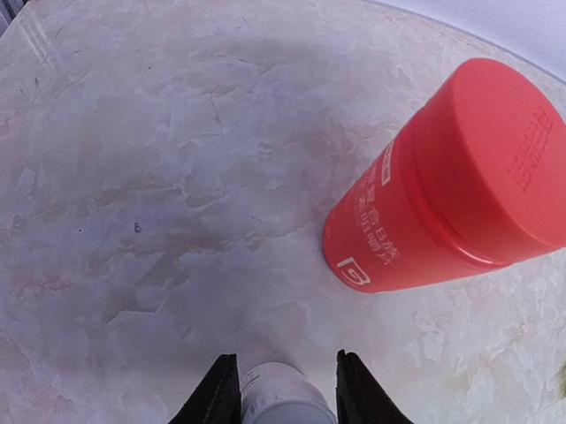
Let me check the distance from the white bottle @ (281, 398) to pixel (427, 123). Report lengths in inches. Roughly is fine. 3 inches
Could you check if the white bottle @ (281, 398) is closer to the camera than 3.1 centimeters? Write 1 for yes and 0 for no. 0
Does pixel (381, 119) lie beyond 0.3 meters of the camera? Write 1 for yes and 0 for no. 0
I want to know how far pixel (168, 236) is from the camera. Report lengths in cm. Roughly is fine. 14 centimeters
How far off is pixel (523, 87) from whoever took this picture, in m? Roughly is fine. 0.06 meters
